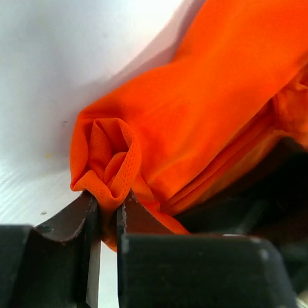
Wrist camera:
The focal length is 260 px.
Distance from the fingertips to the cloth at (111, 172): 2.2 cm.
